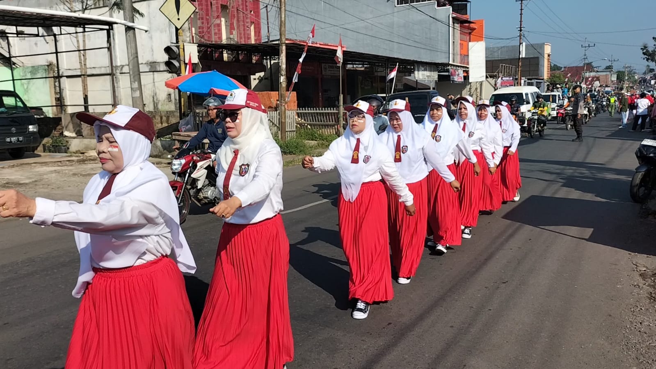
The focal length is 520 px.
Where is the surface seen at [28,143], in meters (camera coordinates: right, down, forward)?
(-8.06, -1.10, 14.00)

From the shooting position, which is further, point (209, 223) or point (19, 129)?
point (19, 129)

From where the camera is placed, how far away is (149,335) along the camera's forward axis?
248 cm

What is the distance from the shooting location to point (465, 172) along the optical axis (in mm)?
7207

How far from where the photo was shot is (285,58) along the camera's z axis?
16641mm

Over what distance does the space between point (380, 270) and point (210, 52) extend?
19.9m

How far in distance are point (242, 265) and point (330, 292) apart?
6.25 feet

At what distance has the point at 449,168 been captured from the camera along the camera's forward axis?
680cm

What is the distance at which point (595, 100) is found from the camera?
4406cm

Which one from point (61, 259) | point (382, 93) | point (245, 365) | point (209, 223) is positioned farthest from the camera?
point (382, 93)

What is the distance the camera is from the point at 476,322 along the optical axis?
4.33 metres

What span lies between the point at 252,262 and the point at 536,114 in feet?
67.6

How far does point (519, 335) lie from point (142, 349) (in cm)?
290

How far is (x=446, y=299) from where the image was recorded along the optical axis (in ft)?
15.9

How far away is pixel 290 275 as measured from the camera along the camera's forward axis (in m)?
5.51

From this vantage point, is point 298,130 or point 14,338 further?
point 298,130

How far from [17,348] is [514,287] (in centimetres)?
432

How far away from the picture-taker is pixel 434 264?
19.5ft

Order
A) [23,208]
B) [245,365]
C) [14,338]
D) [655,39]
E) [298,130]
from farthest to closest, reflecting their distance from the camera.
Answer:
[655,39] > [298,130] > [14,338] > [245,365] > [23,208]

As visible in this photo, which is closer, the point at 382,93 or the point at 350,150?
the point at 350,150

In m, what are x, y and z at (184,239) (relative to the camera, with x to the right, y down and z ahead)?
(-0.77, 0.29, 2.77)

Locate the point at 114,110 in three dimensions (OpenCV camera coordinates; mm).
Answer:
(-1014, -352, 2473)

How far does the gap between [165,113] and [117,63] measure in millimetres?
3748
